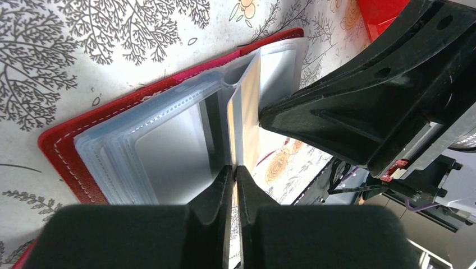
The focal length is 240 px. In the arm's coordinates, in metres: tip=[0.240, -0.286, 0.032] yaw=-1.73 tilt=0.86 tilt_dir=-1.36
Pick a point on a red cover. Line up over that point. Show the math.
Red cover: pixel (55, 140)
Going straight down, the gripper lands at: (212, 153)
Offset right in the picture ≈ -0.075 m
Offset up in the picture ≈ 0.050 m
Picture right, in the arm's axes = (cos(yaw), sin(yaw)) = (cos(-1.73), sin(-1.73)) = (-0.159, -0.987)
Picture up, in the arm's axes = (-sin(yaw), cos(yaw)) = (0.987, -0.159)
Move = offset right · picture right + offset up · picture up = -0.075 · (-0.159, -0.987) + 0.050 · (0.987, -0.159) = (0.061, 0.066) m
New position = tip + move = (0.240, -0.286) + (0.061, 0.066) = (0.301, -0.220) m
Distance to move = √(0.061² + 0.066²) = 0.090 m
Lined up to begin with (within 0.02 m)? 0.090 ≥ 0.02, so no
